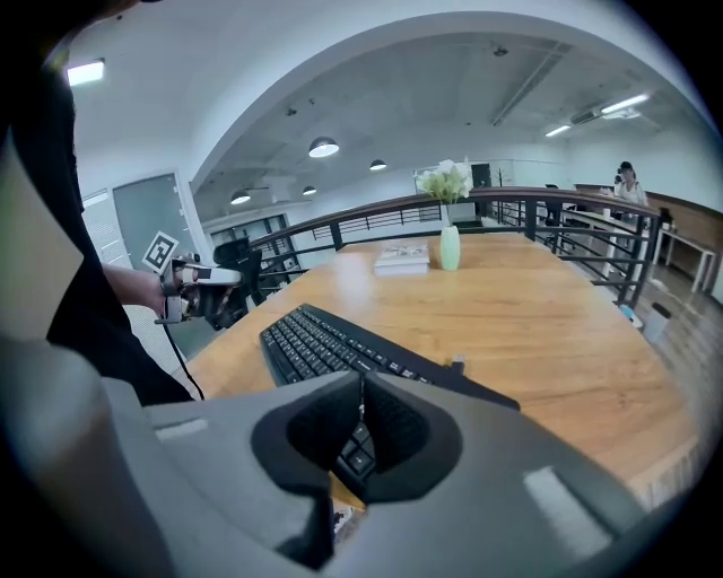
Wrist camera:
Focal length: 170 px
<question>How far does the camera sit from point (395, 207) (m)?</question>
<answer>0.96 m</answer>
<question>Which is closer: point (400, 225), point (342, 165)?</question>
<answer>Point (342, 165)</answer>
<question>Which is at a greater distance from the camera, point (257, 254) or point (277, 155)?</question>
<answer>Point (277, 155)</answer>
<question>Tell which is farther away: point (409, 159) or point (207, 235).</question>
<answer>Point (409, 159)</answer>
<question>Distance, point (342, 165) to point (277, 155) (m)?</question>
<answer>2.11 m</answer>
